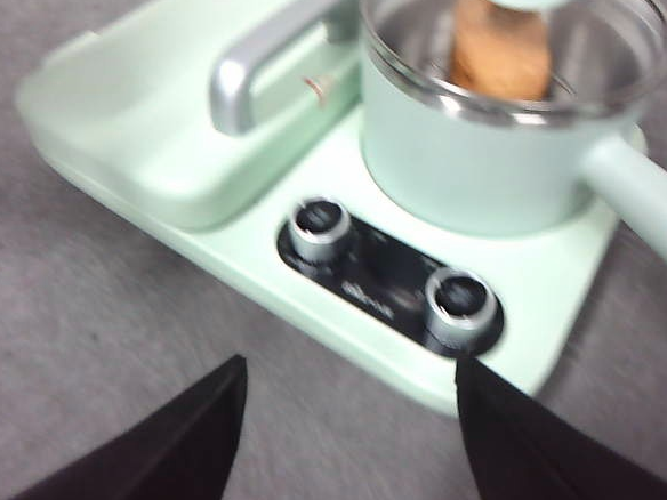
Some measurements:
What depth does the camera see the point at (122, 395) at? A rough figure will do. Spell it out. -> Thirty centimetres
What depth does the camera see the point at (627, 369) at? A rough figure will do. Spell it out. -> Thirty centimetres
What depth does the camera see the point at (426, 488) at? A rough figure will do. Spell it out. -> Twenty-seven centimetres
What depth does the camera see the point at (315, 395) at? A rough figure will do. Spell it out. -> Thirty centimetres
